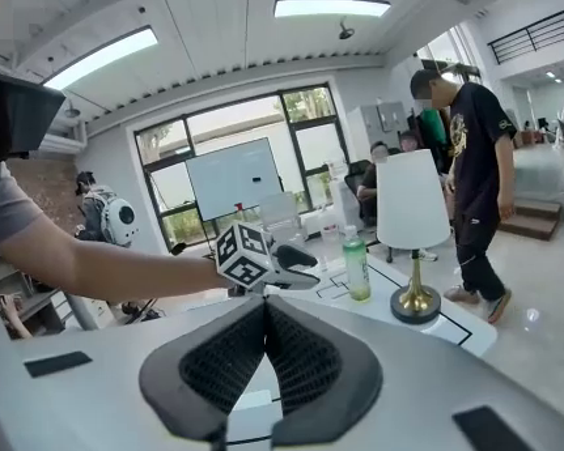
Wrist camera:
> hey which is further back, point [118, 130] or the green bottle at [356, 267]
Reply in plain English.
As for point [118, 130] and the green bottle at [356, 267], the farther away is point [118, 130].
